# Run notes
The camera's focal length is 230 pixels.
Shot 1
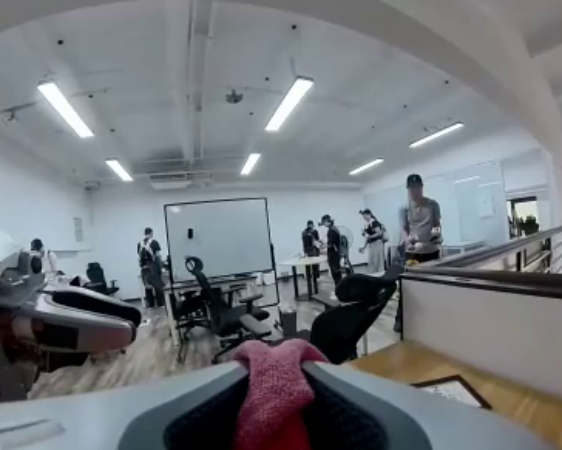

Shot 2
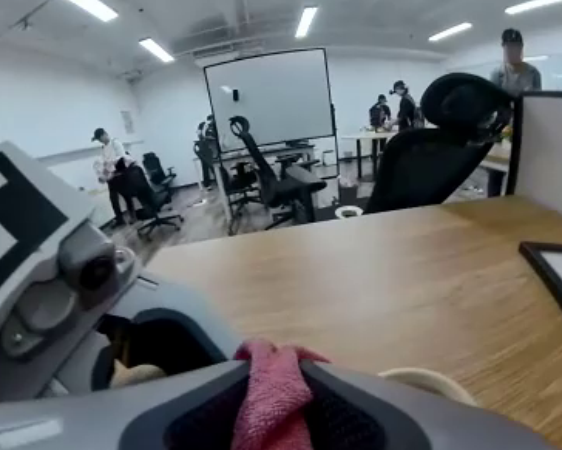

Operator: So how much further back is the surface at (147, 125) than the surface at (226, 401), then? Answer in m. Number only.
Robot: 5.1
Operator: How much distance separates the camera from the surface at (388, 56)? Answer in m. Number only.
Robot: 4.5
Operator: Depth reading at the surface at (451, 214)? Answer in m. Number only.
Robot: 0.4
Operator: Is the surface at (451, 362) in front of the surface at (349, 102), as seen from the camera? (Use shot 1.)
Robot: yes
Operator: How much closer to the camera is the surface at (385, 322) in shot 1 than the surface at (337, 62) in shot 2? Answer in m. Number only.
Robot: 1.9
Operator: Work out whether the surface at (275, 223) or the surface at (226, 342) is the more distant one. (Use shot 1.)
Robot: surface at (275, 223)
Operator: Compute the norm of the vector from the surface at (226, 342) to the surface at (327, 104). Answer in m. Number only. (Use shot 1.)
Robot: 4.4
